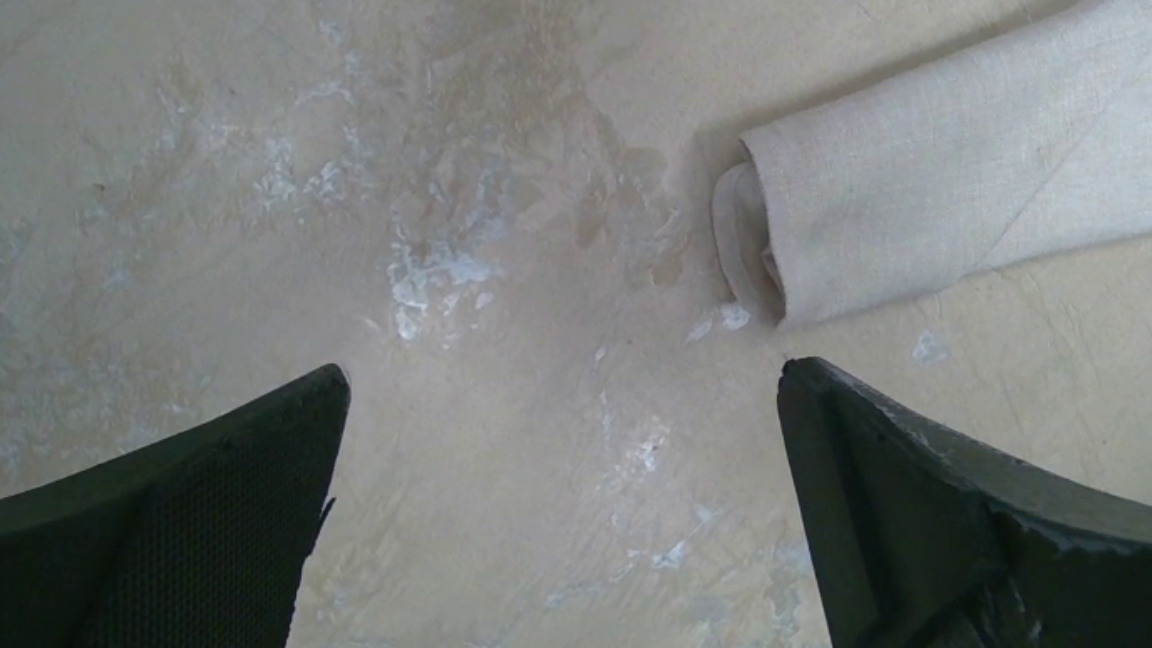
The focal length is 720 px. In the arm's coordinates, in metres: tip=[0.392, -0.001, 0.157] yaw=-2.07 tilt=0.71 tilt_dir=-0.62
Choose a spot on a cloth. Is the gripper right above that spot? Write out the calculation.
Cloth: at (1105, 128)
Going straight down, the gripper lands at: (553, 268)
Error right in the image ≈ 0.225 m
Error up in the image ≈ 0.059 m
Image right, in the arm's axes = (cos(yaw), sin(yaw)) = (cos(-2.07), sin(-2.07)) = (-0.479, -0.878)
Image up, in the arm's axes = (-sin(yaw), cos(yaw)) = (0.878, -0.479)
Move = error right * image right + error up * image up = 0.225 * (-0.479, -0.878) + 0.059 * (0.878, -0.479) = (-0.056, -0.226) m
New position = tip + move = (0.392, -0.001) + (-0.056, -0.226) = (0.336, -0.227) m
Length of the move = sqrt((-0.056)^2 + (-0.226)^2) = 0.233 m
Lined up (within 0.02 m)? 0.233 >= 0.02, so no
